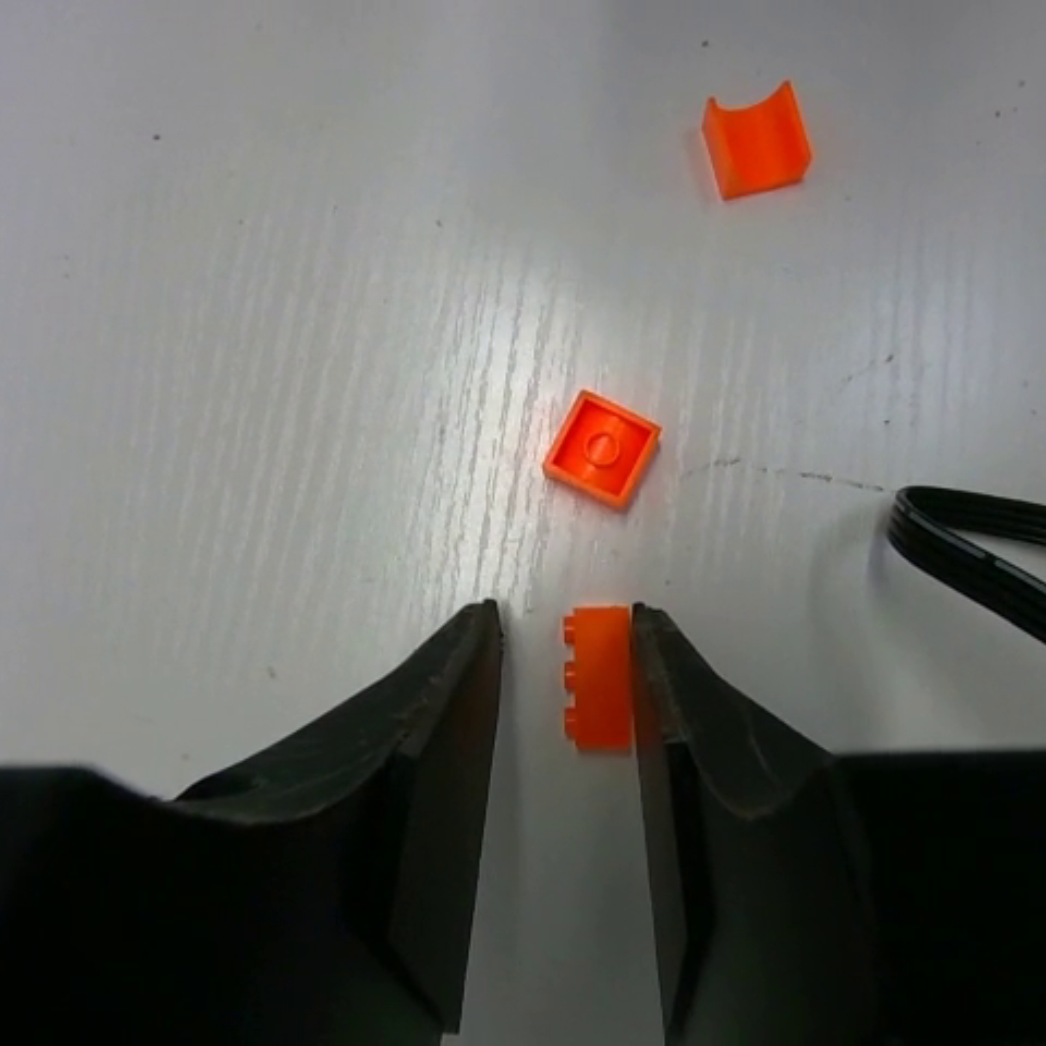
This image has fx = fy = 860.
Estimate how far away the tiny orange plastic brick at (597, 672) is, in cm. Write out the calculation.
Physical span: about 2.5 cm
Opposite edges: (597, 606), (597, 750)
Span in pixels = 750 - 606 = 144 px
Distance = focal length * physical span / span in pixels = 860 * 2.5 / 144 = 14.9 cm
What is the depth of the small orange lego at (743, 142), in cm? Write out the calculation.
Physical span: about 1.7 cm
Opposite edges: (710, 151), (803, 128)
Span in pixels = sqrt((803 - 710)^2 + (151 - 128)^2) = 96 px
Distance = focal length * physical span / span in pixels = 860 * 1.7 / 96 = 15.2 cm
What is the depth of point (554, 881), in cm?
14.8
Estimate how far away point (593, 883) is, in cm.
14.8
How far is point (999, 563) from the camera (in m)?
0.12
